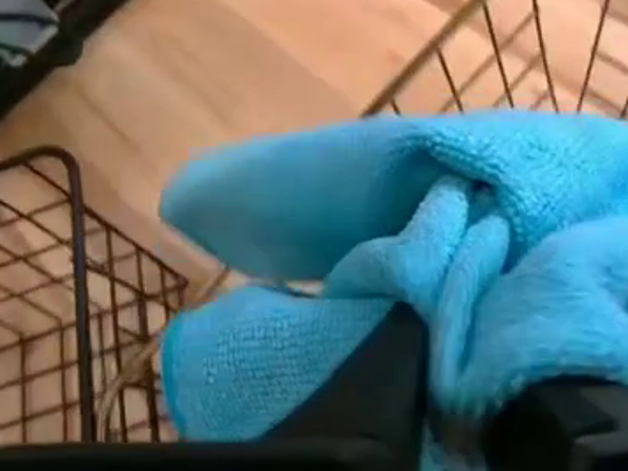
the surface at 524,267 to the surface at 246,207 dist (cm): 6.8
estimated depth of the surface at 524,267 (cm): 8.6
the surface at 387,140-to-surface at 246,207 depth gap (cm): 2.8
nearer the camera, the surface at 381,235 or the surface at 25,306: surface at 381,235
